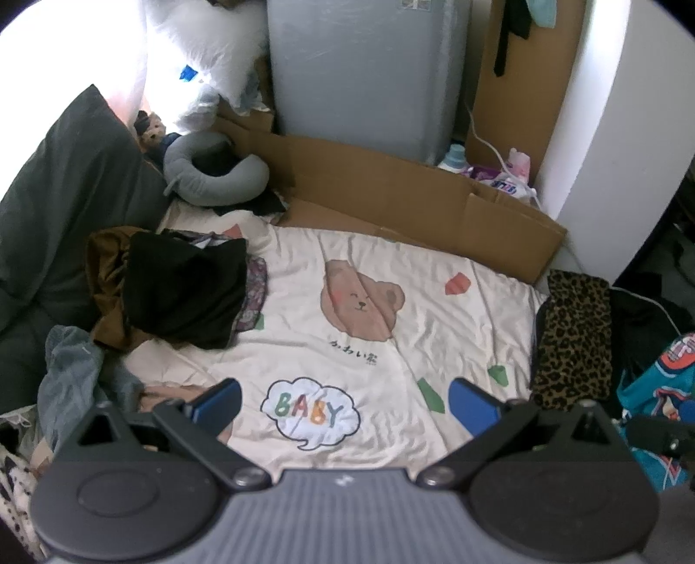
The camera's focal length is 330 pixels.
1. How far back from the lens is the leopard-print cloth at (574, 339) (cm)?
54.5 centimeters
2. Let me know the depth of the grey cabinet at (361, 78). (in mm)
596 millimeters
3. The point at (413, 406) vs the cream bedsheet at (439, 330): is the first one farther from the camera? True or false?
false
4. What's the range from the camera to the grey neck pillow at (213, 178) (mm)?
729 millimeters
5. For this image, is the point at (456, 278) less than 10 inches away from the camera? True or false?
false
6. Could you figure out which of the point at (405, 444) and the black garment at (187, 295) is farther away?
the black garment at (187, 295)
